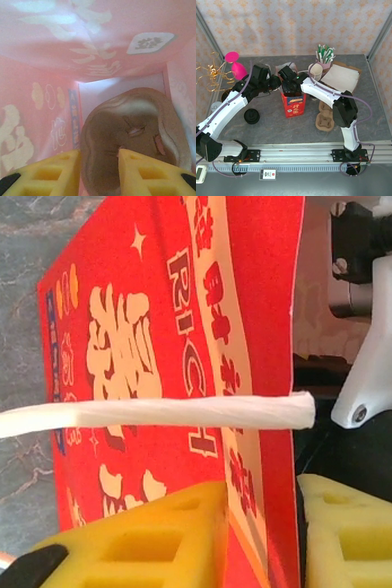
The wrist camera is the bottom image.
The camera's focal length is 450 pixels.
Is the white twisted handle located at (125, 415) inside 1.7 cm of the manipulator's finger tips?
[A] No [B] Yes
A
